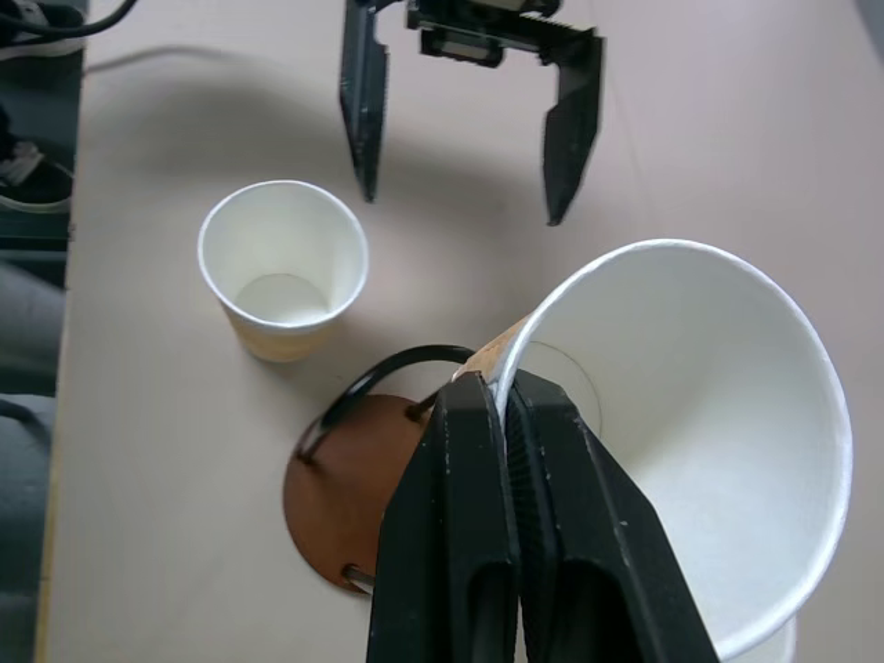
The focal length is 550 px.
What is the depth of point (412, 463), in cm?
7.2
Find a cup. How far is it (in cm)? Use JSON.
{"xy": [688, 362], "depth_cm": 12.0}
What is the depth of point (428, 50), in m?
0.228
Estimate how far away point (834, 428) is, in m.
0.095
